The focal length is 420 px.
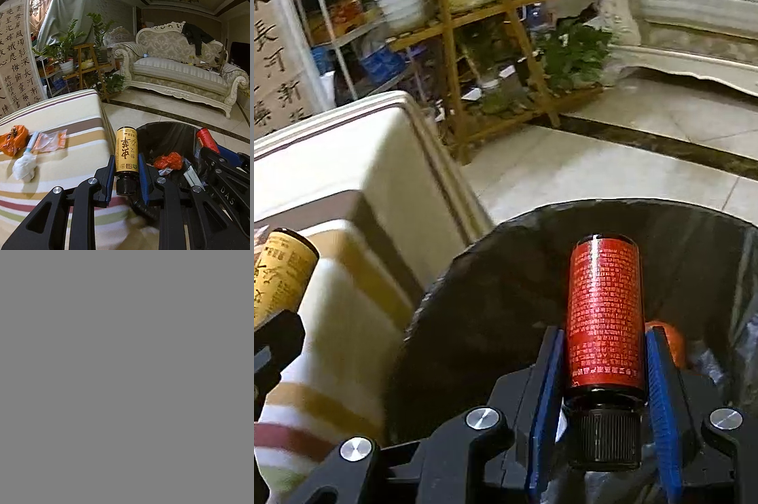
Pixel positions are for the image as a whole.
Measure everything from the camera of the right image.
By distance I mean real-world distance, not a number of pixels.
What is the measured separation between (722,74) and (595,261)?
1.43m

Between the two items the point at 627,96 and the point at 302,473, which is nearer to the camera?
the point at 302,473

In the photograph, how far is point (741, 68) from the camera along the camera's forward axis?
1.14 meters

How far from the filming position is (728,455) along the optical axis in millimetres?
65

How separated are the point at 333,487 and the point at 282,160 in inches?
14.36

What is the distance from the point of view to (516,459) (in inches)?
2.90

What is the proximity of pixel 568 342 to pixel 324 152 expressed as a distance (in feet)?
0.97

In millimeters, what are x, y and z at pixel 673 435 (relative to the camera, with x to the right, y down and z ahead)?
(31, 37, 72)

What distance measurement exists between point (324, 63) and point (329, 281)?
125.1 centimetres

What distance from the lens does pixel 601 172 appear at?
1200 mm

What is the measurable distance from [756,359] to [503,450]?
21.2cm

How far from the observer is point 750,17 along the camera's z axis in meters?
0.97

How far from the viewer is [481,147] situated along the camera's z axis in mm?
1459

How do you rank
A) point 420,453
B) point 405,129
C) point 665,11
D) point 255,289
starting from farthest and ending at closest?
point 665,11 > point 405,129 > point 255,289 > point 420,453

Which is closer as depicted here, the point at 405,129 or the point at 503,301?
the point at 503,301

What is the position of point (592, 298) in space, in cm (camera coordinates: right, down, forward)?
(2.4, 1.3, 11.6)

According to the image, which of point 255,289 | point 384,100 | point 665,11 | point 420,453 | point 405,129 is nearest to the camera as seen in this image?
point 420,453

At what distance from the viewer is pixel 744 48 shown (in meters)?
1.08

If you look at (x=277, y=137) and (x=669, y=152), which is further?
(x=669, y=152)

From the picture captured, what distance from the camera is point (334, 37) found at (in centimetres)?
118.4

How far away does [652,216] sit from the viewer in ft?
0.93

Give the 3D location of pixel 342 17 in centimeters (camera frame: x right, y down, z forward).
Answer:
(-62.0, -78.3, 122.1)
